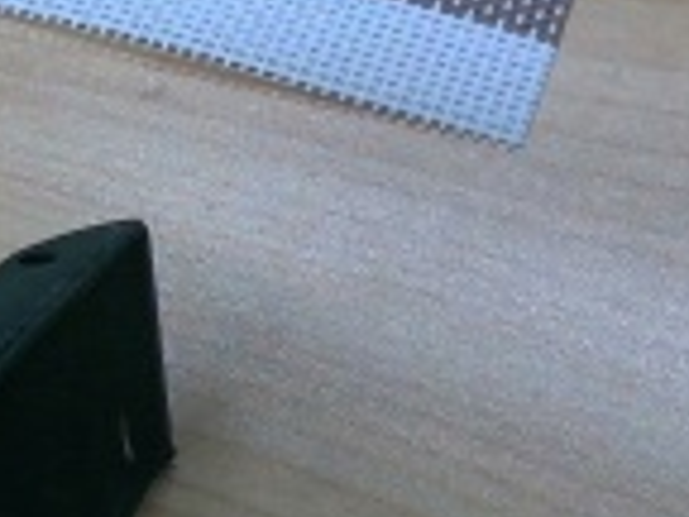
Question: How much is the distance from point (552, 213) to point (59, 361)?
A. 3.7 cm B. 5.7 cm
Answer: B.

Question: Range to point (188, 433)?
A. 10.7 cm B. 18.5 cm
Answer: A.

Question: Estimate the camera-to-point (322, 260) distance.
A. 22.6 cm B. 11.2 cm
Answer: B.

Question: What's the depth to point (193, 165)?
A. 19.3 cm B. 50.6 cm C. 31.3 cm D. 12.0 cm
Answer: D.

